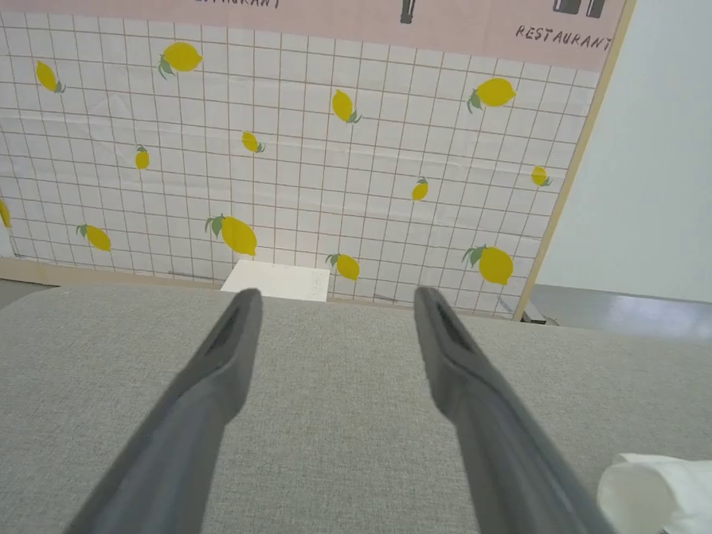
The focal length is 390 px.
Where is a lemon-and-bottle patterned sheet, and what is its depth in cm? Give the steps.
Pixel: (197, 146)
Endpoints: (265, 260), (278, 32)
Apparent span = √((278 - 265)² + (260 - 32)²) = 228 px
True span ≈ 46.2 cm
Distance from the camera = focal length × true span / apparent span = 390 × 46.2 / 228 = 79.0 cm
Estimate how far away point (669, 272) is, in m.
1.031
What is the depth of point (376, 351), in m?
0.334
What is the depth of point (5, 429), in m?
0.239
